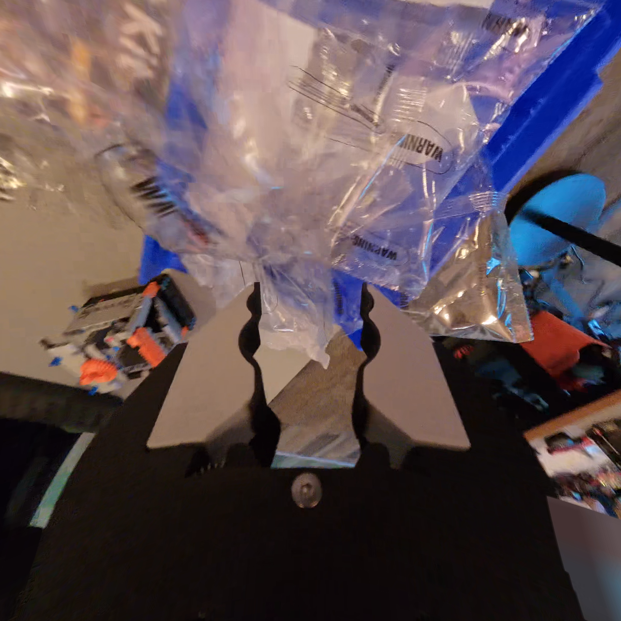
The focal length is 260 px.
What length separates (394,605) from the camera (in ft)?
0.122

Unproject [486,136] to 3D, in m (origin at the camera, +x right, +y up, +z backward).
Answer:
(0.101, 0.100, -0.150)

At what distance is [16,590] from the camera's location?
35.6cm

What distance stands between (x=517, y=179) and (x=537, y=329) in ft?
5.576

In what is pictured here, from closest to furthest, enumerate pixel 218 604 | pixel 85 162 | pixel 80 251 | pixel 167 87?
1. pixel 218 604
2. pixel 167 87
3. pixel 85 162
4. pixel 80 251

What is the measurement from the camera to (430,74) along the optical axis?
132 mm

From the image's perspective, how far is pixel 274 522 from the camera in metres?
0.045

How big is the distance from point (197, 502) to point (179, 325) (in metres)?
0.301

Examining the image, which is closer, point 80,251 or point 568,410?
point 80,251

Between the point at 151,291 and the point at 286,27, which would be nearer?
the point at 286,27

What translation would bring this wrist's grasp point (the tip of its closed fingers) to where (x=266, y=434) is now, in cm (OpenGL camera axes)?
(-6.8, -20.7, -25.0)

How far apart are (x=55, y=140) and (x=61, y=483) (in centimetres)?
108.5

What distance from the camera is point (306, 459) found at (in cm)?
245.0

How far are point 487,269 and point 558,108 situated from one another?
10.6cm

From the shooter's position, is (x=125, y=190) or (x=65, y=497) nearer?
(x=65, y=497)

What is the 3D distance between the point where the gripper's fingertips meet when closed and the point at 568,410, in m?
1.239

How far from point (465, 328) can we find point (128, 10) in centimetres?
28.4

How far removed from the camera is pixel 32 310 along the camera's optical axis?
1.045 ft

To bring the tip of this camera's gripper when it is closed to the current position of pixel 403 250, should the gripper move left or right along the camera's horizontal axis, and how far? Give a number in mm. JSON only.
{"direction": "right", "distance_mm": 59}

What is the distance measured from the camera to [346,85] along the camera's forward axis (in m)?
0.135

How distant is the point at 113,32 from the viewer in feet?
0.481

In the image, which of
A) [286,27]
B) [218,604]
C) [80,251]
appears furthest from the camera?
[80,251]

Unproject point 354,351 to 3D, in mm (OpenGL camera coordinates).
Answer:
(263, -242, -1543)

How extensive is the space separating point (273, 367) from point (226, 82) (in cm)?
36.8

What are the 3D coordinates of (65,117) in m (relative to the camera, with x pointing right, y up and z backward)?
(-0.158, 0.124, -0.168)

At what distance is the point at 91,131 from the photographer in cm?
17.3

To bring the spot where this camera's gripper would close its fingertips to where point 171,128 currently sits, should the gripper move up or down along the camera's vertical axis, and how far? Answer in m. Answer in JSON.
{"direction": "up", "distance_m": 0.098}
